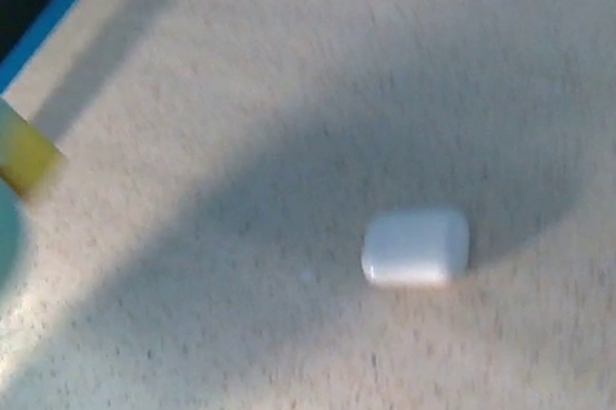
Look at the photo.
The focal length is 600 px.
Report the depth value at the small white closed case at (417,246).

32.4 centimetres

Before I do anything, I need to know how wide the small white closed case at (417,246) is.

5.9 centimetres

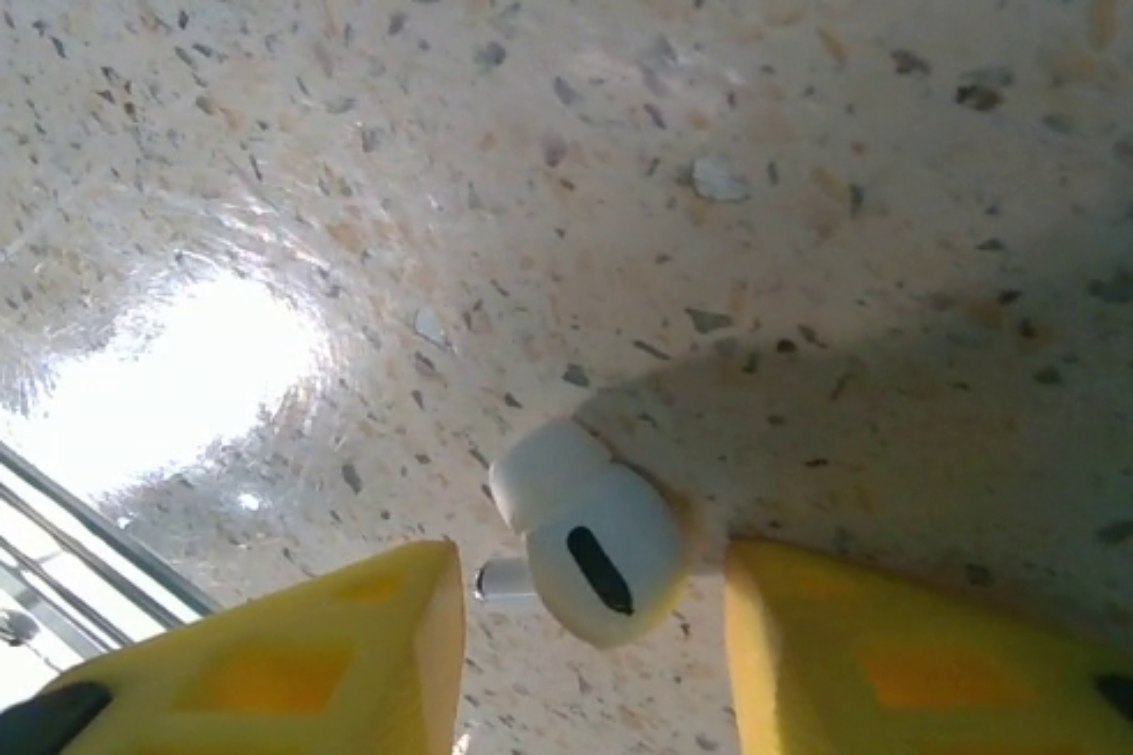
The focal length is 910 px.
Report the depth value at the white stemmed earbud at (584,555).

8.7 centimetres

Before I do anything, I need to know how wide the white stemmed earbud at (584,555) is.

1.5 centimetres

